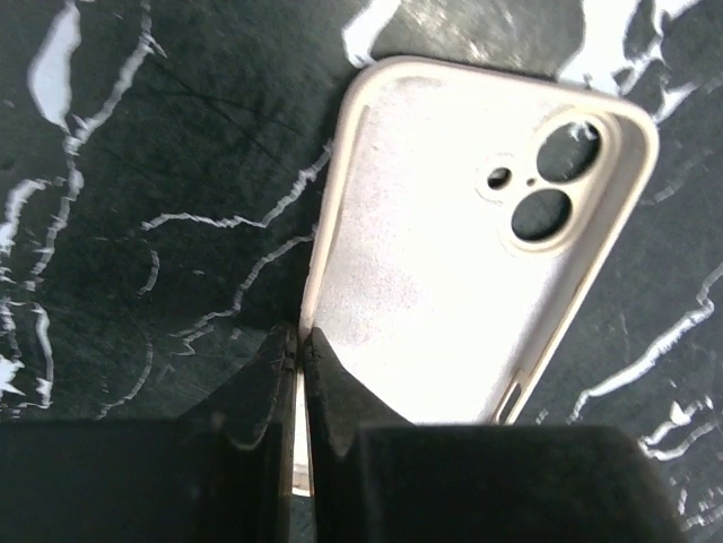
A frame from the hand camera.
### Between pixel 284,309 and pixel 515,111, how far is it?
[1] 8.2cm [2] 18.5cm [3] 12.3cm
[1] 8.2cm

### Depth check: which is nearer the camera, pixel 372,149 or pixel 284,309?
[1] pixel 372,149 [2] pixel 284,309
[1] pixel 372,149

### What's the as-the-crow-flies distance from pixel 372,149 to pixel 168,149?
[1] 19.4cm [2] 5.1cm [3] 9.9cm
[2] 5.1cm

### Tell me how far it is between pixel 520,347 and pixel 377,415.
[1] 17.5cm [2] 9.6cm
[2] 9.6cm

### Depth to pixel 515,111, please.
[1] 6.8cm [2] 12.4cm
[2] 12.4cm

